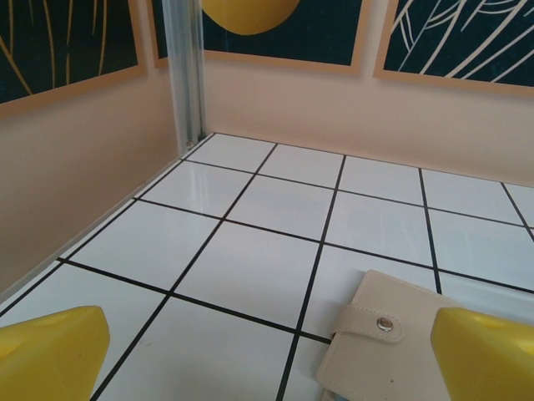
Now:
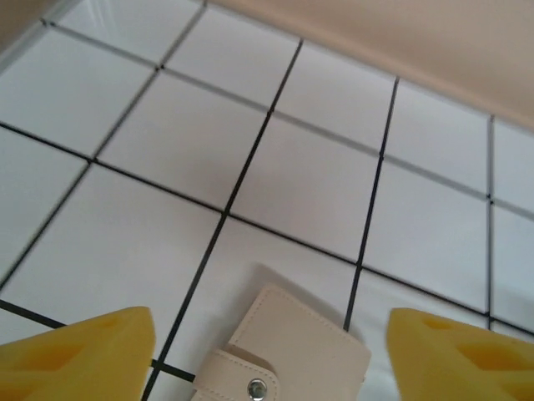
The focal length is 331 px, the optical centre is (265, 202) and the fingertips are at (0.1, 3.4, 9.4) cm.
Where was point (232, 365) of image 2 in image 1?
[360, 311]
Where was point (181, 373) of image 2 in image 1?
[316, 335]
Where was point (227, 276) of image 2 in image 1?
[333, 276]
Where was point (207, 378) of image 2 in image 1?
[343, 321]
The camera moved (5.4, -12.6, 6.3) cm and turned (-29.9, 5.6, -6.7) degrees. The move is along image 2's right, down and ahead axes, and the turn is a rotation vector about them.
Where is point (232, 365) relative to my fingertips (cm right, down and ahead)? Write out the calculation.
Match in image 1: (360, 311)
Lens distortion: small
Corrected for the turn = (360, 311) rotated by (29.9, -5.6, 6.7) degrees = (320, 141)
Disparity in y = 141 - 365 = -224 px
Pixels from centre = 141 - 202 = -61 px
Depth = (focal length × move down - pixels from centre × move ahead) / disparity = (331 × (-12.6) - (-61) × 6.3) / (-224) = (-4170.6 - (-384.3)) / (-224) = -3786.3 / (-224) = 16.9 cm
Right of the camera = (x - centre x) × depth / focal length = (232 - 265) × 16.9 / 331 = -1.7 cm
Down from the camera = (y - centre y) × depth / focal length = (365 - 202) × 16.9 / 331 = 8.3 cm
Offset = (right, down, depth) - fingertips = (-1.7, 8.3, 16.9) - (0.1, 3.4, 9.4) = (-1.8, 4.9, 7.5) cm
Would the fingertips close on that exact spot? no
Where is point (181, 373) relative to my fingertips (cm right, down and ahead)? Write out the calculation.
Match in image 1: (316, 335)
Lens distortion: small
Corrected for the turn = (316, 335) rotated by (29.9, -5.6, 6.7) degrees = (276, 158)
Disparity in y = 158 - 373 = -215 px
Pixels from centre = 158 - 202 = -44 px
Depth = (focal length × move down - pixels from centre × move ahead) / disparity = (331 × (-12.6) - (-44) × 6.3) / (-215) = (-4170.6 - (-277.2)) / (-215) = -3893.4 / (-215) = 18.1 cm
Right of the camera = (x - centre x) × depth / focal length = (181 - 265) × 18.1 / 331 = -4.6 cm
Down from the camera = (y - centre y) × depth / focal length = (373 - 202) × 18.1 / 331 = 9.4 cm
Offset = (right, down, depth) - fingertips = (-4.6, 9.4, 18.1) - (0.1, 3.4, 9.4) = (-4.7, 6.0, 8.7) cm
Would the fingertips close on that exact spot? no
